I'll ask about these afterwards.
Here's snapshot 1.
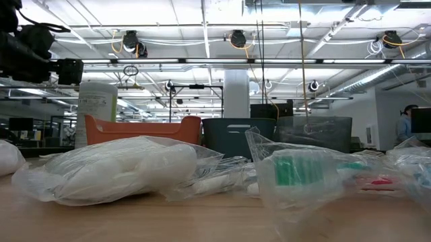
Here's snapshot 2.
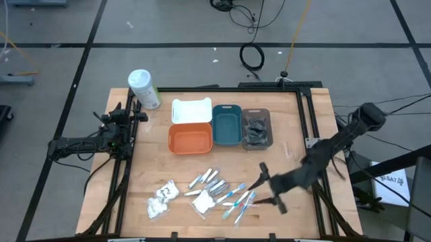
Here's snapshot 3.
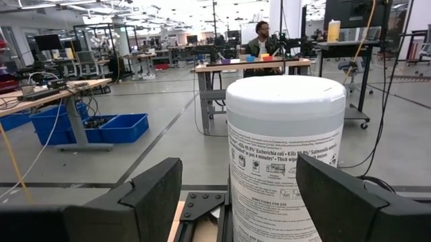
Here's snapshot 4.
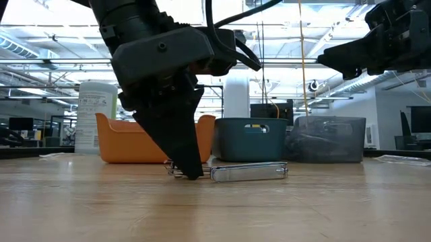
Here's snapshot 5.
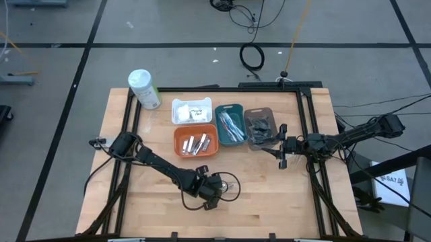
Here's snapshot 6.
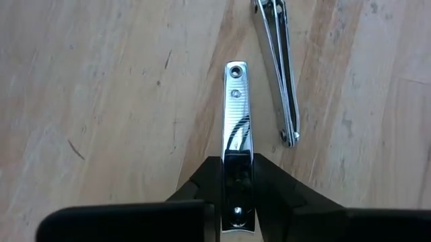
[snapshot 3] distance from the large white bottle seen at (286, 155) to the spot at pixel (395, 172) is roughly 1935 mm
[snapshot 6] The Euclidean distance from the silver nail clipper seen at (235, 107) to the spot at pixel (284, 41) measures 39 mm.
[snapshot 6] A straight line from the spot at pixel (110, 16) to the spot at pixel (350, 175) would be 138 mm long.
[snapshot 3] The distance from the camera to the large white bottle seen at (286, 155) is 171 mm.
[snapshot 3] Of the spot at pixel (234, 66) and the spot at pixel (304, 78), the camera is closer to the spot at pixel (304, 78).
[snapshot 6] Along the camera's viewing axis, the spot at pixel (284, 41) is 101 mm out.
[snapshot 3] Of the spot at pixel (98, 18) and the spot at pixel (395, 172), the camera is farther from the spot at pixel (98, 18).
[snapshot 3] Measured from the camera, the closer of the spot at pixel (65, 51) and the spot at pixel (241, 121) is the spot at pixel (241, 121).
